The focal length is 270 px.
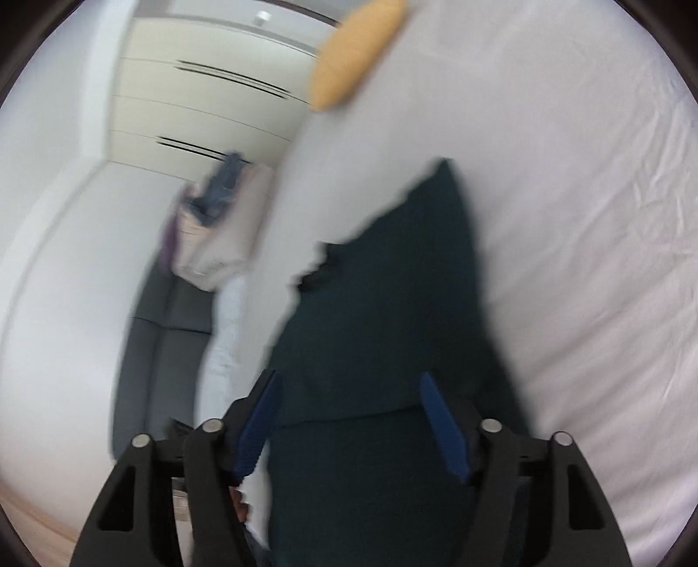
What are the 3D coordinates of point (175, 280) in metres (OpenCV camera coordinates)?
(-1.046, -0.110, 1.356)

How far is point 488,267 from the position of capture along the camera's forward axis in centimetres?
15.7

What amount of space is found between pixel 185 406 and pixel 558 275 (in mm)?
1450

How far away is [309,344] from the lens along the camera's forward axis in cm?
29.3

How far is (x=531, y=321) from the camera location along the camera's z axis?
0.404ft

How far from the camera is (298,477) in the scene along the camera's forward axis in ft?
0.808

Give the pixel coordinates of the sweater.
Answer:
(393, 315)

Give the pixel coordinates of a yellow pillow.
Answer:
(357, 47)

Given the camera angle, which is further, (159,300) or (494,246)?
(159,300)

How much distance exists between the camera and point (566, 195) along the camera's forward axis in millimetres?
110

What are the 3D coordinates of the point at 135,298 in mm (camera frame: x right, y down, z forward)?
(-1321, -6, 1255)

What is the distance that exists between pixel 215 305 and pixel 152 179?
146.8 cm

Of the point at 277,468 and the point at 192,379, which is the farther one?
the point at 192,379

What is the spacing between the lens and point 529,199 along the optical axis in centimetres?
13.4

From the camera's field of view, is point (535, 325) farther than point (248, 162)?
No

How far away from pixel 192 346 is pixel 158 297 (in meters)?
0.380

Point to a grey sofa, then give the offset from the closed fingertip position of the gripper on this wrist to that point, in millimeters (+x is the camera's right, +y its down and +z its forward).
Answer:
(166, 331), offset (-1009, 140, 1090)

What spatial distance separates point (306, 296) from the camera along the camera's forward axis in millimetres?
347

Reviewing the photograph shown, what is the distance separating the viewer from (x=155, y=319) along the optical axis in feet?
3.975

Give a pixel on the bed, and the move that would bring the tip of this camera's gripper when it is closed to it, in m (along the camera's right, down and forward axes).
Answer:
[566,217], offset (0.121, -0.082, -0.020)

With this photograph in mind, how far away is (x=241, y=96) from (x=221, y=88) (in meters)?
0.177
